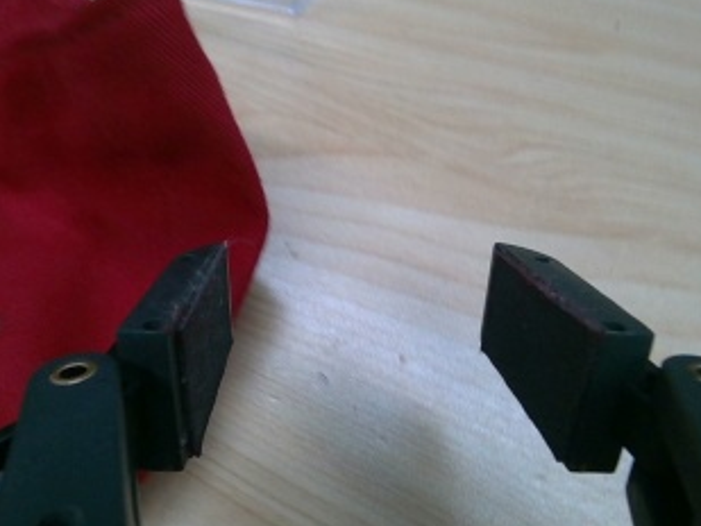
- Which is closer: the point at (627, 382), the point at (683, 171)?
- the point at (627, 382)
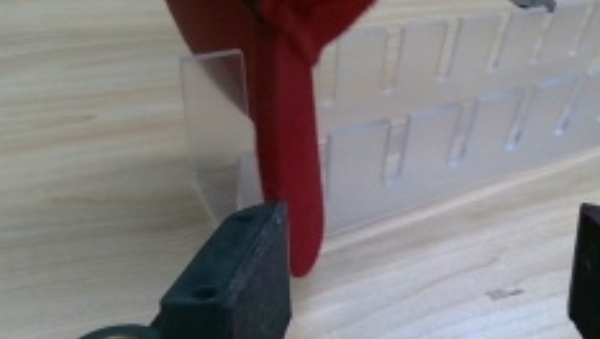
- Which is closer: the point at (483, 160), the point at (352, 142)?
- the point at (352, 142)
